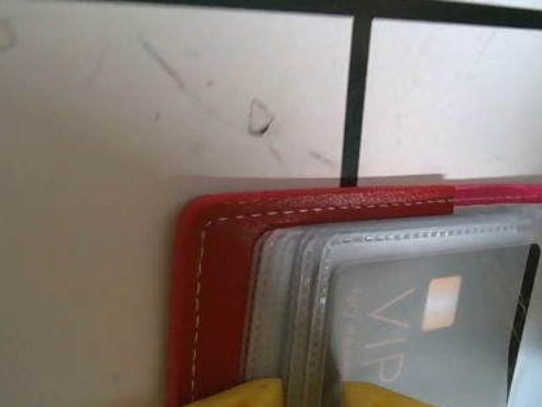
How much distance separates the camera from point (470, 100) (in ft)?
0.329

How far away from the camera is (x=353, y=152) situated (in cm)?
9.0

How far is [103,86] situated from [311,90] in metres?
0.032

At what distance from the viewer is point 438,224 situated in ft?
0.315

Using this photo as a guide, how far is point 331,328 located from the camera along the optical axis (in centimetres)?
8.9

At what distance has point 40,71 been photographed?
0.063m

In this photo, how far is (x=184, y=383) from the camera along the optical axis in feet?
0.273

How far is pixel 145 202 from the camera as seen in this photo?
75 millimetres

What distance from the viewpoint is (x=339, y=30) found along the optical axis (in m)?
0.081

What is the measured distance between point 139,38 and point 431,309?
2.85 inches

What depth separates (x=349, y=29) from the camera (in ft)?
0.269

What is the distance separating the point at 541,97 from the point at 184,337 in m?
0.092

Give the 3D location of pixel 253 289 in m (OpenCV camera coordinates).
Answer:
(-0.003, 0.014, 0.083)

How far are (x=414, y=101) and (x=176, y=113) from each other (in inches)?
1.77

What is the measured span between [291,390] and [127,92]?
0.057 m

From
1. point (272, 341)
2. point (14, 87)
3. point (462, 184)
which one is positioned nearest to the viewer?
point (14, 87)

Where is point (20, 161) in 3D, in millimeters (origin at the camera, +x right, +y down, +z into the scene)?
(-31, -5, 65)

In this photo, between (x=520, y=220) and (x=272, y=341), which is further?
(x=520, y=220)

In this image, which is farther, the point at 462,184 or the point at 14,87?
the point at 462,184

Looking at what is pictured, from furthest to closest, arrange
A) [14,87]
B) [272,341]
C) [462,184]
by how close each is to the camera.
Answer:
[462,184], [272,341], [14,87]

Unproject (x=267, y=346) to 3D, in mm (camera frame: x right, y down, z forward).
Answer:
(0, 24, 87)

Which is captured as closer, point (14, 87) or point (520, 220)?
point (14, 87)

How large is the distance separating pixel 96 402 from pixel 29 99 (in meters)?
0.047
